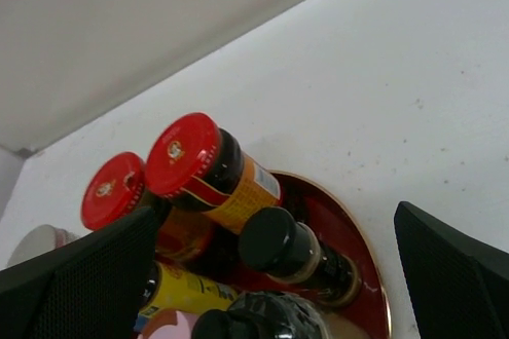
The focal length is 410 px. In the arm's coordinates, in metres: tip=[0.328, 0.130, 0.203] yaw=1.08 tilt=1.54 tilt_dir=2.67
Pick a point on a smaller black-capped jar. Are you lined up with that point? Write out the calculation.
Smaller black-capped jar: at (279, 247)
Going straight down, the gripper lands at: (431, 326)
Offset right in the image ≈ -0.047 m
Offset up in the image ≈ 0.026 m
Image right, in the arm's axes = (cos(yaw), sin(yaw)) = (cos(1.08), sin(1.08)) = (0.471, 0.882)
Image up, in the arm's axes = (-sin(yaw), cos(yaw)) = (-0.882, 0.471)
Move = offset right × image right + offset up × image up = -0.047 × (0.471, 0.882) + 0.026 × (-0.882, 0.471) = (-0.045, -0.029) m
Goal = tip + move = (0.328, 0.130) + (-0.045, -0.029) = (0.283, 0.101) m
Distance to move = √((-0.045)² + (-0.029)²) = 0.054 m
Lined up (within 0.02 m)? 0.054 ≥ 0.02, so no
